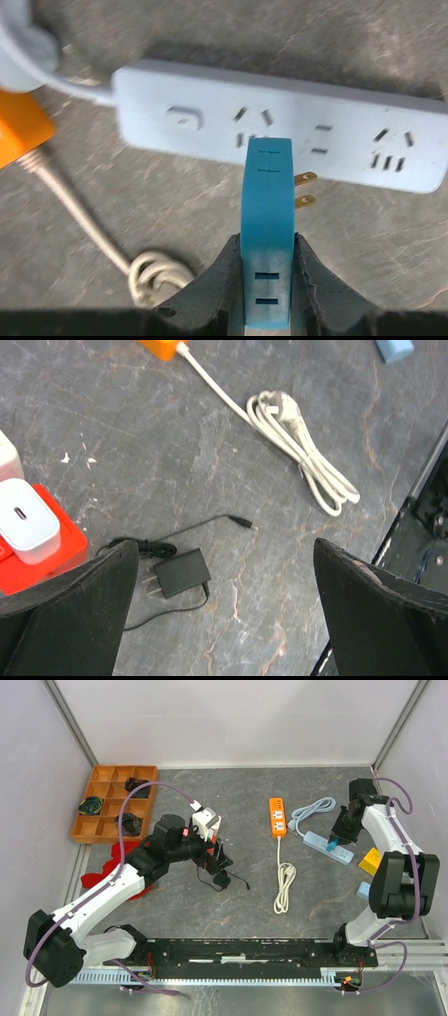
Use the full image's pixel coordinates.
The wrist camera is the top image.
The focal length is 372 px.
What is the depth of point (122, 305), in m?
0.332
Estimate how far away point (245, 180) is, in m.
0.119
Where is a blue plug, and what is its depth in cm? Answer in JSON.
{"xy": [266, 207], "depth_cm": 11.3}
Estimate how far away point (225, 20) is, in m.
0.187
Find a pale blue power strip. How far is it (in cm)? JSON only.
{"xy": [417, 135], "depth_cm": 17.7}
